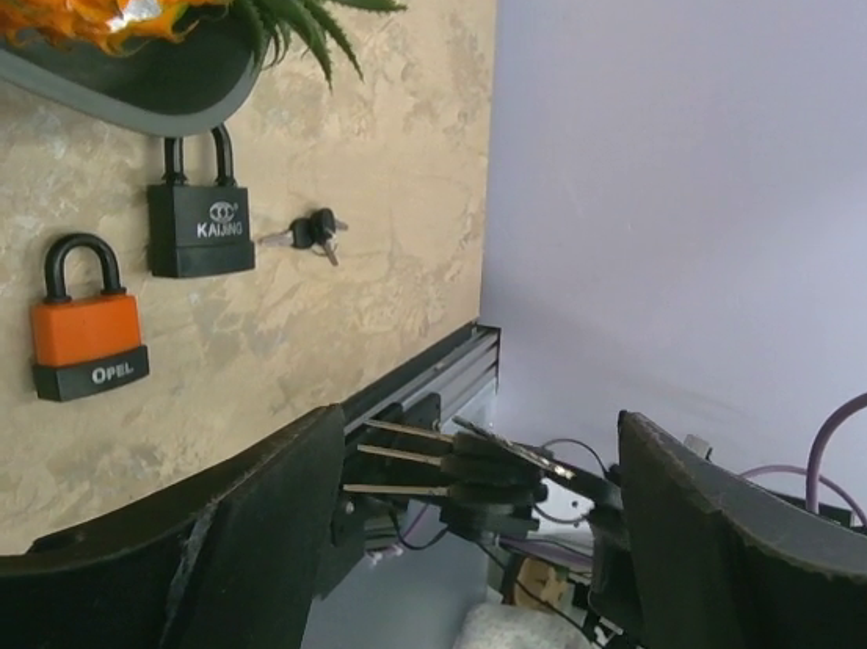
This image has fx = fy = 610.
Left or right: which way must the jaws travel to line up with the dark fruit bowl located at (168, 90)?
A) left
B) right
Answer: A) left
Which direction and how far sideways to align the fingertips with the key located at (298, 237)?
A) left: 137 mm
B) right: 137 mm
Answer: A) left: 137 mm
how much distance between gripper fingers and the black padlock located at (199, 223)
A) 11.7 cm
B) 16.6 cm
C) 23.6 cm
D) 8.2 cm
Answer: C) 23.6 cm
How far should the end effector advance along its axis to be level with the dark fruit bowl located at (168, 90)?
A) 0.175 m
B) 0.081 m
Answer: A) 0.175 m
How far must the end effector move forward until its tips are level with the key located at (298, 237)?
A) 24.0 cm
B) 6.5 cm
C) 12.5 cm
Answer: A) 24.0 cm
